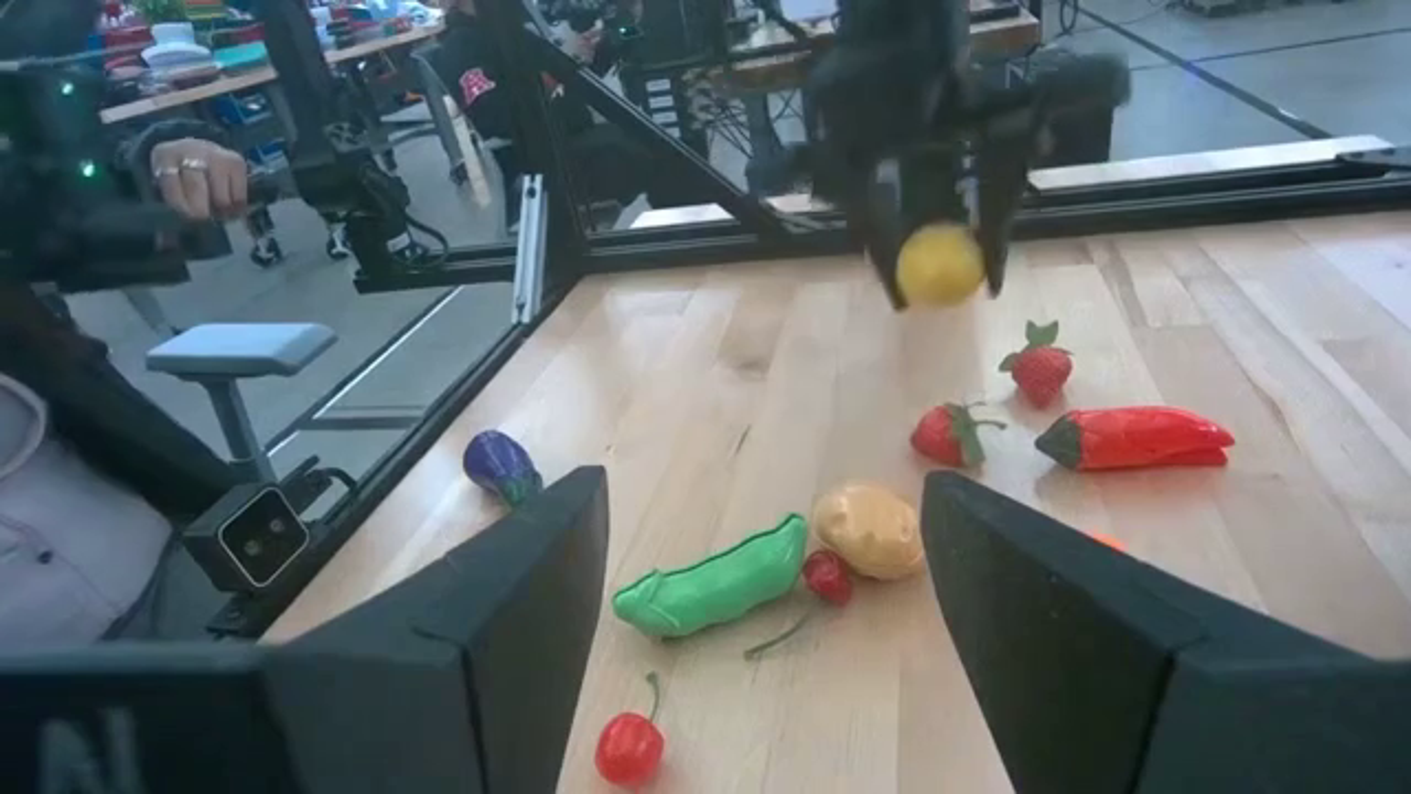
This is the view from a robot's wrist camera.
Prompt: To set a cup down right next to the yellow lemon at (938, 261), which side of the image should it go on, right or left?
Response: Right.

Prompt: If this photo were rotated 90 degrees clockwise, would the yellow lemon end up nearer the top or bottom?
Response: Bottom.

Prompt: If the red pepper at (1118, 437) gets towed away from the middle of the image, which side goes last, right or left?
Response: Left.

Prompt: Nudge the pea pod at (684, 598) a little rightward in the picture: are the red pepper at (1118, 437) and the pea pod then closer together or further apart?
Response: Closer together.

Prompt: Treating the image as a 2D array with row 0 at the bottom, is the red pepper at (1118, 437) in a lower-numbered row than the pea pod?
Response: No.

